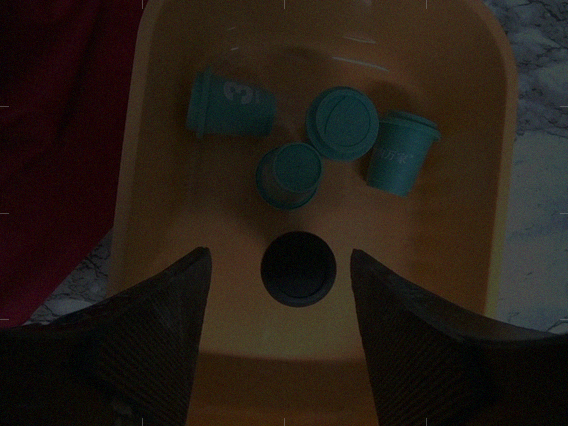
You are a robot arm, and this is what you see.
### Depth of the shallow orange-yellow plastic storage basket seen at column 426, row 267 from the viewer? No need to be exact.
The distance from the camera to the shallow orange-yellow plastic storage basket seen at column 426, row 267 is 19 cm.

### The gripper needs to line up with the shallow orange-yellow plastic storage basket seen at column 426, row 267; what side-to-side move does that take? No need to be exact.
In the left-right direction, the shallow orange-yellow plastic storage basket seen at column 426, row 267 is displaced from the claw by 9 cm to the right.

